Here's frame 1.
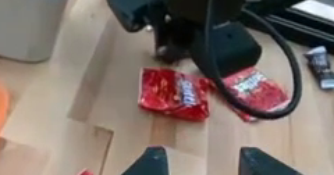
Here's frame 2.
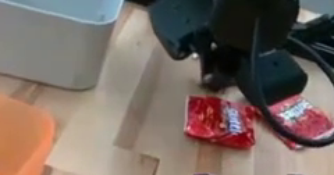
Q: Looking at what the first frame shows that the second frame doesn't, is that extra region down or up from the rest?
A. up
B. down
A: B
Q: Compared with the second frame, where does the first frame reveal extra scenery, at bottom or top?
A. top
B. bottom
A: B
